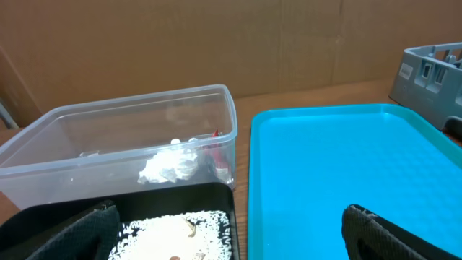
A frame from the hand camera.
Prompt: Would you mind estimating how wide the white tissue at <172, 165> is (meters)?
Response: Probably around 0.063 m.

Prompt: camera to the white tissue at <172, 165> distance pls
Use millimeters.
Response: About 284 mm.

